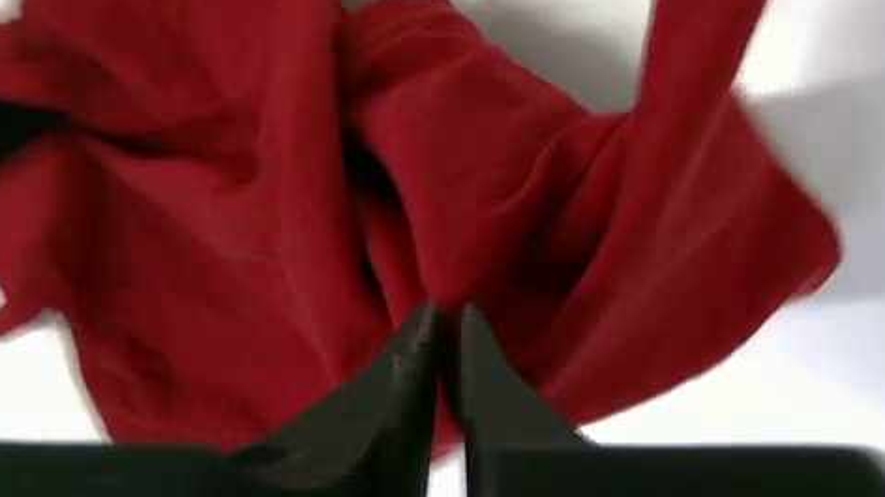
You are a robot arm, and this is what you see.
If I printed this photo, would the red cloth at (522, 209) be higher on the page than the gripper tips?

Yes.

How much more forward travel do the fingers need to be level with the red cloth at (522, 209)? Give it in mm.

It's 46 millimeters.

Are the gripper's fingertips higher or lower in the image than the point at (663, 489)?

In the image, the gripper's fingertips appear higher than the point at (663, 489).

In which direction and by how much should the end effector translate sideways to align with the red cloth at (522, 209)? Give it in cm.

Roughly 1.7 centimeters to the right.

